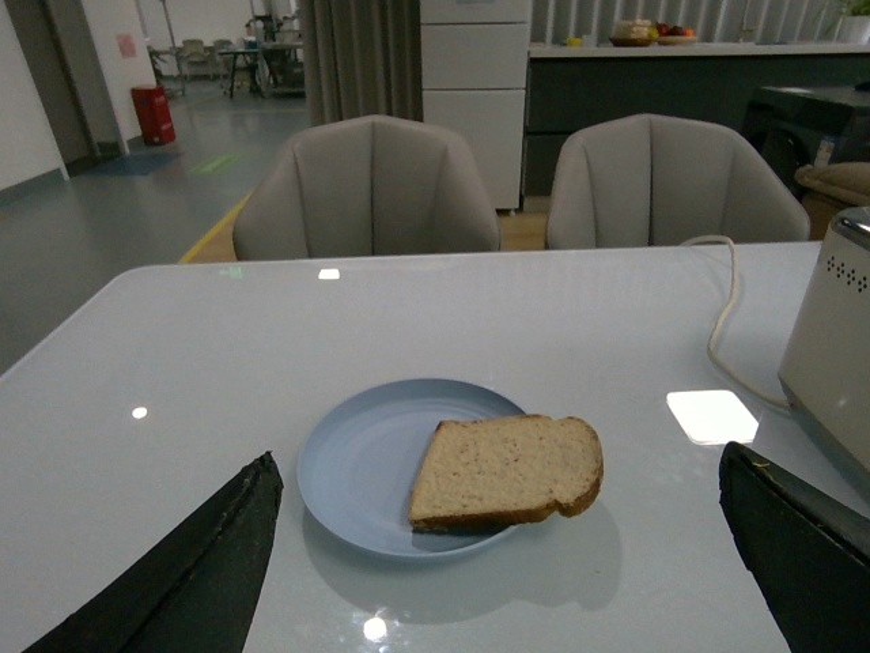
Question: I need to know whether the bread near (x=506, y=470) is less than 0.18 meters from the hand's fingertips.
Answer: Nope.

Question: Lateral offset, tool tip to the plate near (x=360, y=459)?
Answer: 0.071 meters to the left.

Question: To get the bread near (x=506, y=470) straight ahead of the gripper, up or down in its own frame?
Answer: Down.

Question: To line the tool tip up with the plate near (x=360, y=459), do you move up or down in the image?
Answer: Down.

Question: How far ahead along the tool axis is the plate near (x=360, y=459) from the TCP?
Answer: Around 0.264 meters.

